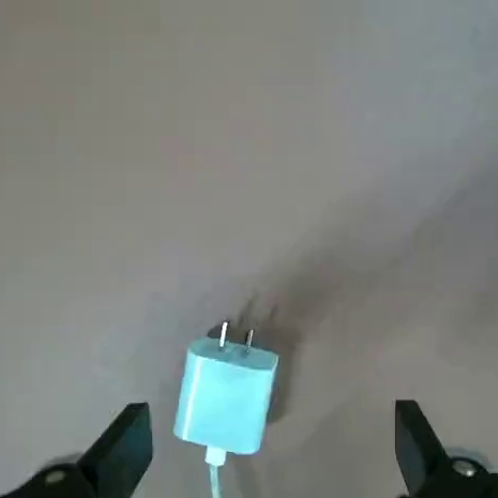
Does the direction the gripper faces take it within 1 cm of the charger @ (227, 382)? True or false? false
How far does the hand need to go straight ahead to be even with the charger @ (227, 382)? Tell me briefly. Roughly 3.3 cm.
